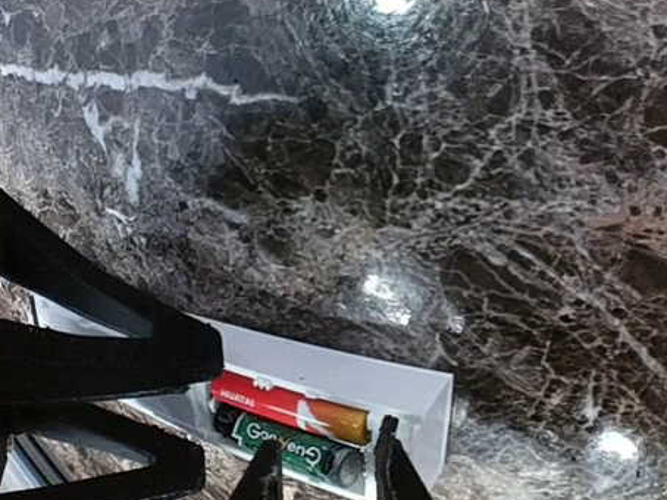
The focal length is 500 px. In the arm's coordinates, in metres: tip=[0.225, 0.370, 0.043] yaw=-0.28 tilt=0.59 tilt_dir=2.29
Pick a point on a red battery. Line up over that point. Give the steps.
Red battery: pixel (319, 416)
Going straight down, the gripper lands at: (345, 442)
Error right in the picture ≈ -0.006 m
Error up in the picture ≈ 0.004 m
Picture right, in the arm's axes = (cos(yaw), sin(yaw)) = (cos(-0.28), sin(-0.28)) = (0.961, -0.276)
Picture up, in the arm's axes = (-sin(yaw), cos(yaw)) = (0.276, 0.961)
Move = error right × picture right + error up × picture up = -0.006 × (0.961, -0.276) + 0.004 × (0.276, 0.961) = (-0.005, 0.005) m
Target = tip + move = (0.225, 0.370) + (-0.005, 0.005) = (0.220, 0.375) m
Distance to move = √((-0.005)² + 0.005²) = 0.007 m
Lined up before moving (within 0.02 m)? 0.007 < 0.02, so yes
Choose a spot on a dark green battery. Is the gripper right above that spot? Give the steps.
Dark green battery: pixel (316, 456)
Going straight down, the gripper lands at: (345, 442)
Error right in the picture ≈ -0.006 m
Error up in the picture ≈ -0.005 m
Picture right, in the arm's axes = (cos(yaw), sin(yaw)) = (cos(-0.28), sin(-0.28)) = (0.961, -0.276)
Picture up, in the arm's axes = (-sin(yaw), cos(yaw)) = (0.276, 0.961)
Move = error right × picture right + error up × picture up = -0.006 × (0.961, -0.276) + (-0.005) × (0.276, 0.961) = (-0.007, -0.003) m
Target = tip + move = (0.225, 0.370) + (-0.007, -0.003) = (0.218, 0.367) m
Distance to move = √((-0.007)² + (-0.003)²) = 0.008 m
Lined up (within 0.02 m)? 0.008 < 0.02, so yes
